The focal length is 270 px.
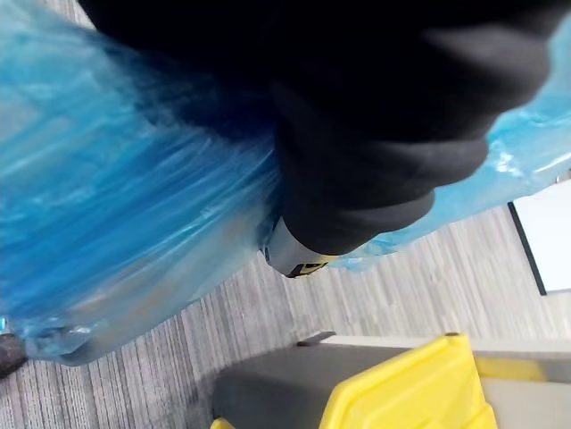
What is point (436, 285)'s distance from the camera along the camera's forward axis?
1.20 meters

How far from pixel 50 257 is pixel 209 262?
0.130ft

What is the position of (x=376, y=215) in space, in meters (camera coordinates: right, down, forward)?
(0.020, -0.002, 0.064)

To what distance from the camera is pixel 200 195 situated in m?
0.08

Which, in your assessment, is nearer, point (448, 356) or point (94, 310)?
point (94, 310)

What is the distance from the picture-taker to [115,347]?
92 mm

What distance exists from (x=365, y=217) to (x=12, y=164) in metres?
0.08

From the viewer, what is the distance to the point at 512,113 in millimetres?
88

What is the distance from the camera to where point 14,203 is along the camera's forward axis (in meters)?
0.06

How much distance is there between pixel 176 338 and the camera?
55.8 cm

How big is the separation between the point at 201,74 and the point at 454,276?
4.998 ft

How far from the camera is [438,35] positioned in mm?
39

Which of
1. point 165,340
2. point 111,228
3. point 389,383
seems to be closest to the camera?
point 111,228

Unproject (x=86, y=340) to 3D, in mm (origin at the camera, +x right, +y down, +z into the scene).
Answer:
(-61, 35, 80)

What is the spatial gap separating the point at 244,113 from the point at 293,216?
31 millimetres

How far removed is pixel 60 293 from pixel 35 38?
0.07m

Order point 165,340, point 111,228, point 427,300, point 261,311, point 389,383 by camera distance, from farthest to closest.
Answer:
point 427,300, point 261,311, point 165,340, point 389,383, point 111,228

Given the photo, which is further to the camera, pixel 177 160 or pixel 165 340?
pixel 165 340

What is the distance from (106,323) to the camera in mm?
82

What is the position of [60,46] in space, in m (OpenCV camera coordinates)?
(-0.049, -0.037, 0.057)

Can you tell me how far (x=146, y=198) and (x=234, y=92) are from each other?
3.7 centimetres

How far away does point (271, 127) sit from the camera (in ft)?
0.25

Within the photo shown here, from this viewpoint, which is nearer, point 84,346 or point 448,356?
point 84,346
